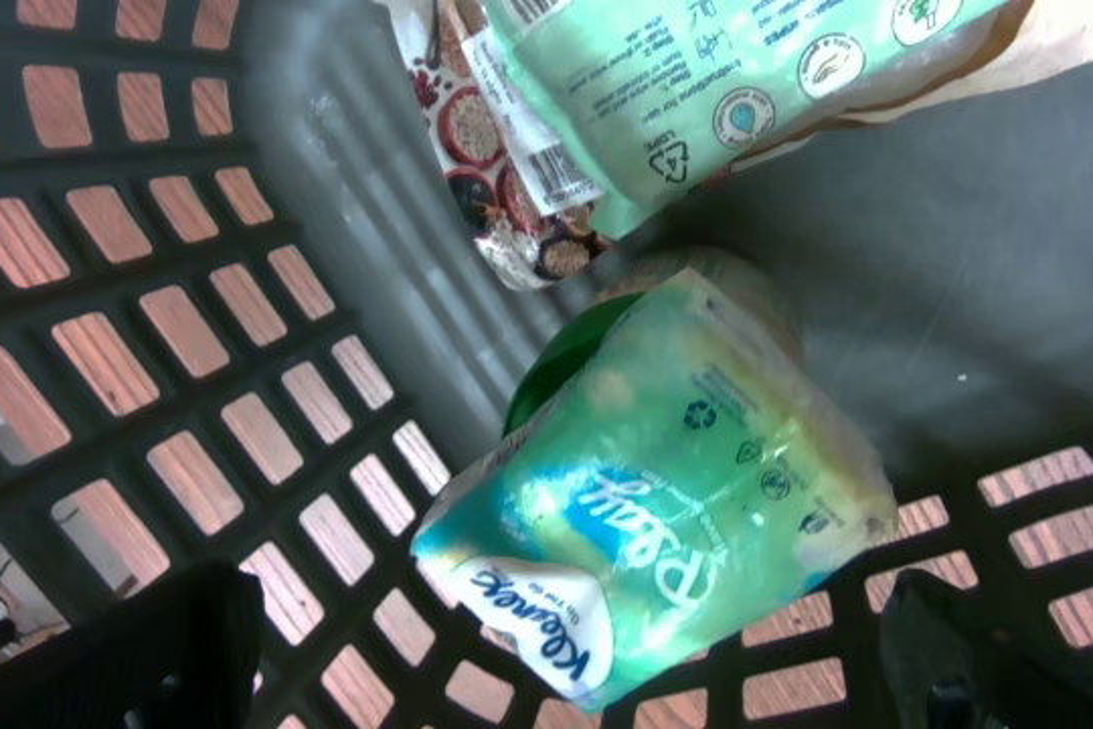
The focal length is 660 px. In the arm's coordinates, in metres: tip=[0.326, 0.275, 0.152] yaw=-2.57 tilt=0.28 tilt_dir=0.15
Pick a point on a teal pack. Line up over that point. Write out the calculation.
Teal pack: at (681, 495)
Where the gripper would land: (587, 530)
Gap right in the image ~ 0.015 m
Gap up in the image ~ 0.009 m
Image right, in the arm's axes = (cos(yaw), sin(yaw)) = (cos(-2.57), sin(-2.57)) = (-0.841, -0.541)
Image up, in the arm's axes = (-sin(yaw), cos(yaw)) = (0.541, -0.841)
Move = gap right * image right + gap up * image up = 0.015 * (-0.841, -0.541) + 0.009 * (0.541, -0.841) = (-0.008, -0.016) m
Goal = tip + move = (0.326, 0.275) + (-0.008, -0.016) = (0.318, 0.259) m
Length of the move = sqrt((-0.008)**2 + (-0.016)**2) = 0.018 m
Lined up to begin with (within 0.02 m)? 0.018 < 0.02, so yes
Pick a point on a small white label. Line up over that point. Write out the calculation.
Small white label: at (559, 189)
Where the gripper would land: (587, 530)
Gap right in the image ~ -0.028 m
Gap up in the image ~ 0.049 m
Image right, in the arm's axes = (cos(yaw), sin(yaw)) = (cos(-2.57), sin(-2.57)) = (-0.841, -0.541)
Image up, in the arm's axes = (-sin(yaw), cos(yaw)) = (0.541, -0.841)
Move = gap right * image right + gap up * image up = -0.028 * (-0.841, -0.541) + 0.049 * (0.541, -0.841) = (0.050, -0.026) m
Goal = tip + move = (0.326, 0.275) + (0.050, -0.026) = (0.376, 0.249) m
Length of the move = sqrt(0.050**2 + (-0.026)**2) = 0.056 m
Lined up to begin with (within 0.02 m)? 0.056 >= 0.02, so no
